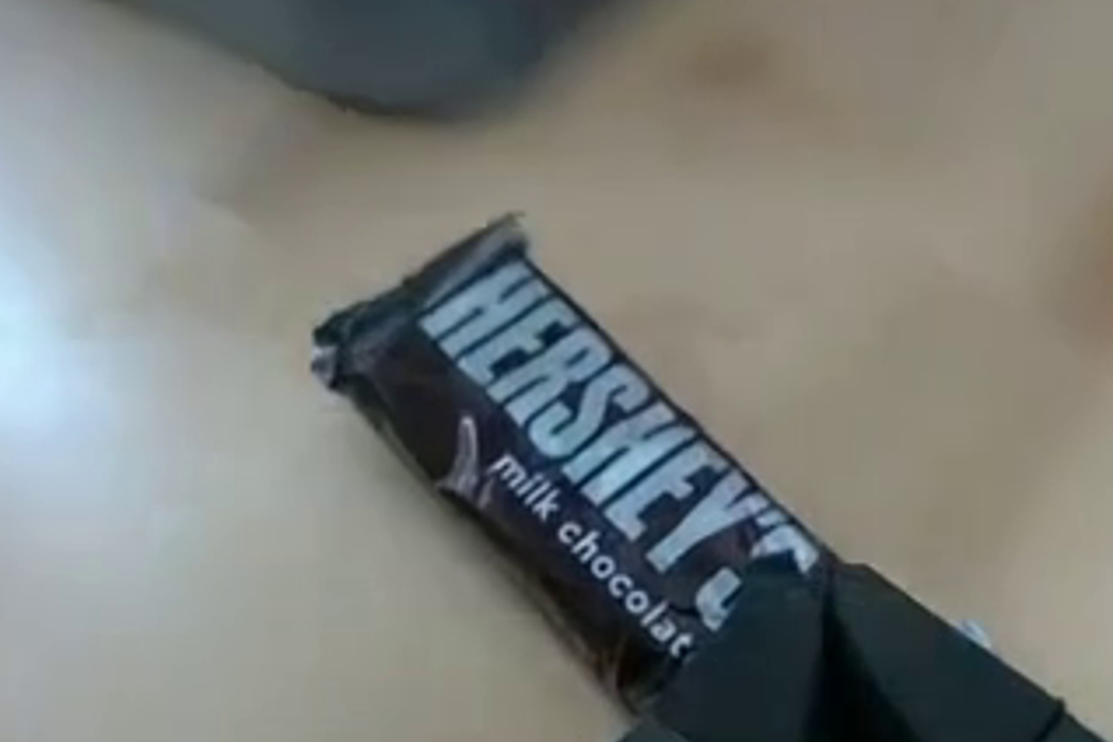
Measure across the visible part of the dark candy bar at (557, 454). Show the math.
True size ≈ 2.3 cm
Opposite edges: (481, 527), (641, 375)
Size in pixels = √((641 − 481)² + (527 − 375)²) = 221 px
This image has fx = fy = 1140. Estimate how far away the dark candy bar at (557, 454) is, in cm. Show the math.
Depth = focal length × true size / size in pixels = 1140 × 2.3 / 221 = 11.9 cm
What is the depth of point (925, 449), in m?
0.126
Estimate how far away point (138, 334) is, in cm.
14.0
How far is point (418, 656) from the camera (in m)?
0.114
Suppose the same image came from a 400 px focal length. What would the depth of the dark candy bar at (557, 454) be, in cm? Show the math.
Depth = focal length × true size / size in pixels = 400 × 2.3 / 221 = 4.2 cm
